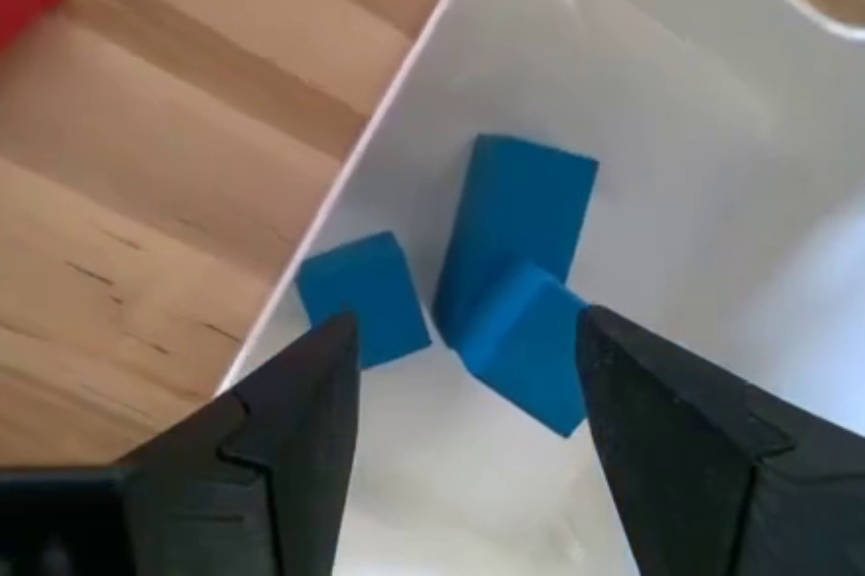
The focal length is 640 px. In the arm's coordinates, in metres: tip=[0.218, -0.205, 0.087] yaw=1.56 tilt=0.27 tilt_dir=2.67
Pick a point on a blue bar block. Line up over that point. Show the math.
Blue bar block: at (352, 280)
Going straight down, the gripper lands at: (412, 245)
Error right in the image: about -0.019 m
Error up in the image: about -0.005 m
Image right, in the arm's axes = (cos(yaw), sin(yaw)) = (cos(1.56), sin(1.56)) = (0.011, 1.000)
Image up, in the arm's axes = (-sin(yaw), cos(yaw)) = (-1.000, 0.011)
Move = error right * image right + error up * image up = -0.019 * (0.011, 1.000) + (-0.005) * (-1.000, 0.011) = (0.005, -0.019) m
Target = tip + move = (0.218, -0.205) + (0.005, -0.019) = (0.223, -0.224) m
Length of the move = sqrt(0.005^2 + (-0.019)^2) = 0.01965 m
Lined up already (within 0.02 m)? 0.01965 < 0.02, so yes
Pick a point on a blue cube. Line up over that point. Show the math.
Blue cube: at (518, 350)
Going straight down, the gripper lands at: (412, 245)
Error right in the image: about 0.024 m
Error up in the image: about -0.023 m
Image right, in the arm's axes = (cos(yaw), sin(yaw)) = (cos(1.56), sin(1.56)) = (0.011, 1.000)
Image up, in the arm's axes = (-sin(yaw), cos(yaw)) = (-1.000, 0.011)
Move = error right * image right + error up * image up = 0.024 * (0.011, 1.000) + (-0.023) * (-1.000, 0.011) = (0.023, 0.024) m
Target = tip + move = (0.218, -0.205) + (0.023, 0.024) = (0.241, -0.181) m
Length of the move = sqrt(0.023^2 + 0.024^2) = 0.033 m
Lined up already (within 0.02 m)? 0.033 >= 0.02, so no
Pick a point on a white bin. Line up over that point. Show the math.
White bin: at (810, 205)
Going straight down, the gripper lands at: (412, 245)
Error right in the image: about 0.135 m
Error up in the image: about 0.012 m
Image right, in the arm's axes = (cos(yaw), sin(yaw)) = (cos(1.56), sin(1.56)) = (0.011, 1.000)
Image up, in the arm's axes = (-sin(yaw), cos(yaw)) = (-1.000, 0.011)
Move = error right * image right + error up * image up = 0.135 * (0.011, 1.000) + 0.012 * (-1.000, 0.011) = (-0.011, 0.135) m
Target = tip + move = (0.218, -0.205) + (-0.011, 0.135) = (0.207, -0.070) m
Length of the move = sqrt((-0.011)^2 + 0.135^2) = 0.135 m
Lined up already (within 0.02 m)? 0.135 >= 0.02, so no
